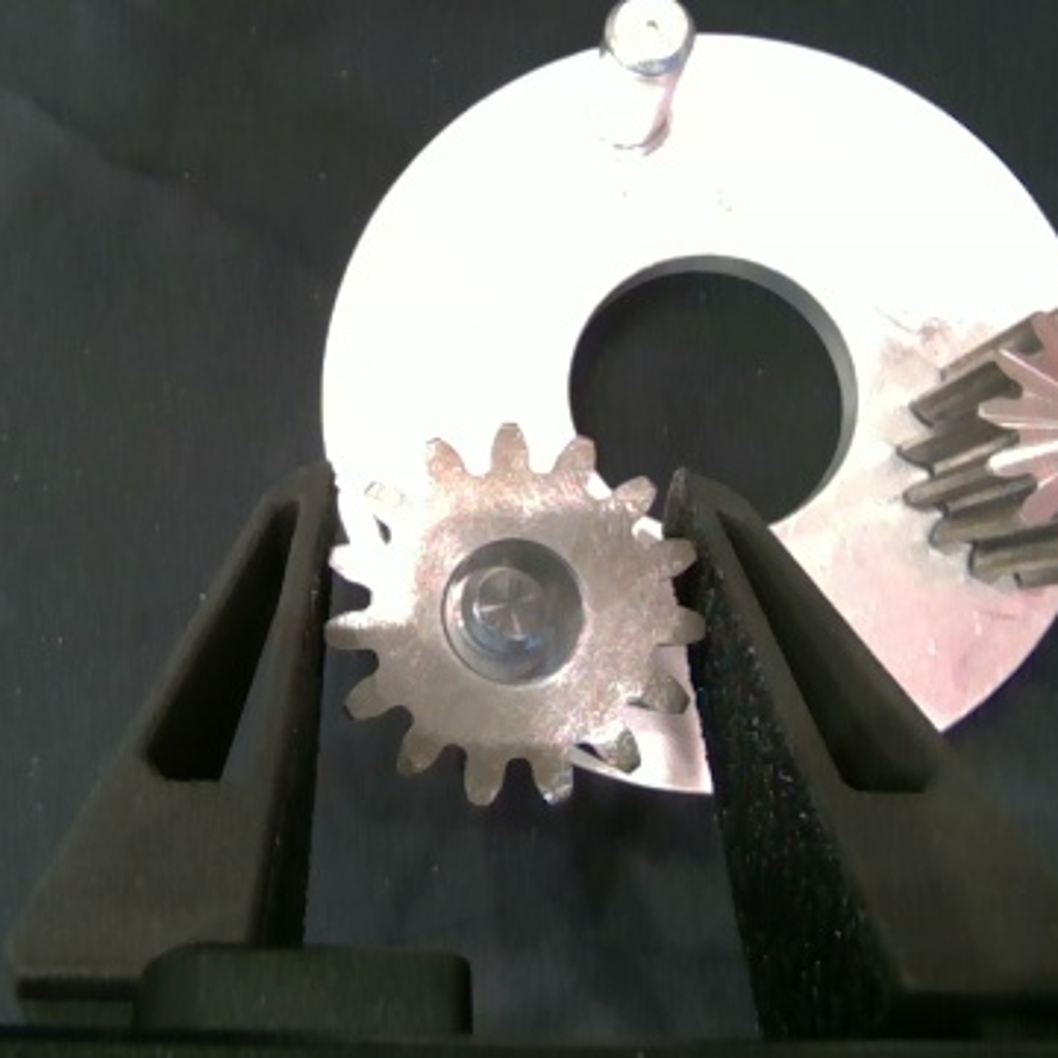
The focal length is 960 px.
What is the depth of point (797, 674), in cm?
9.4
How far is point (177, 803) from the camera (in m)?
0.07
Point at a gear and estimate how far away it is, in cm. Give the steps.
Position in the image: (521, 615)
Opposite edges: (334, 643), (671, 593)
Apparent size = √((671 - 334)² + (643 - 593)²) = 341 px
True size ≈ 3.7 cm
Depth = focal length · true size / apparent size = 960 · 3.7 / 341 = 10.4 cm
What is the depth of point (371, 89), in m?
0.18
